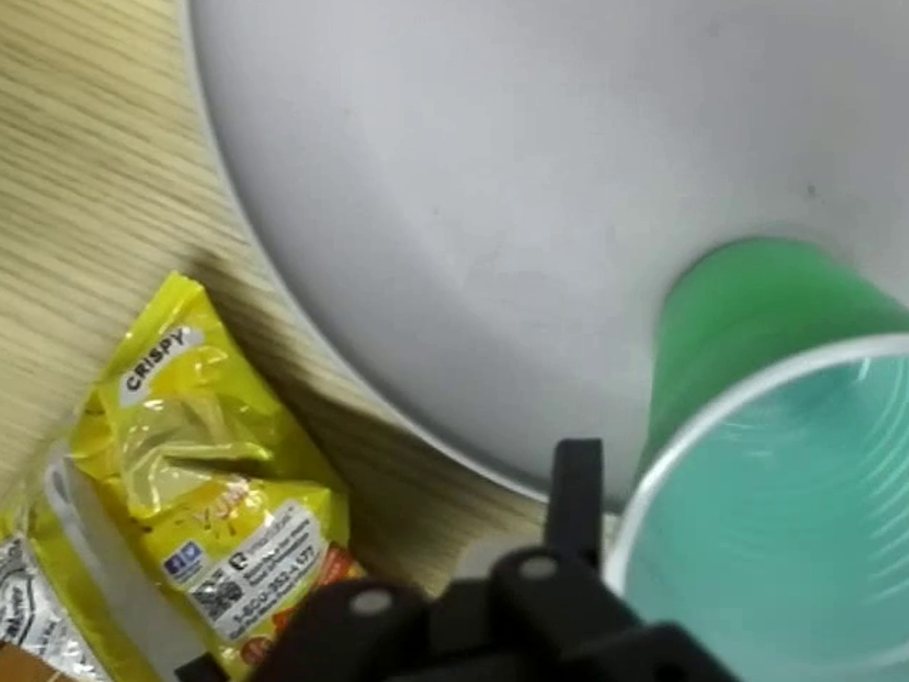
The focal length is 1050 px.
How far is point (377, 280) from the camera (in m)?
0.27
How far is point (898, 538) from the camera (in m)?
0.23
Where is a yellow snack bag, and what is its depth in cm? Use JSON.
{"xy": [157, 545], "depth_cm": 25.9}
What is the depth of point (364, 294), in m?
0.27
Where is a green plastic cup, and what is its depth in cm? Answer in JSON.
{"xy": [805, 542], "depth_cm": 23.8}
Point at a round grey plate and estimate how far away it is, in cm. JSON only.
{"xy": [557, 79], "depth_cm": 25.5}
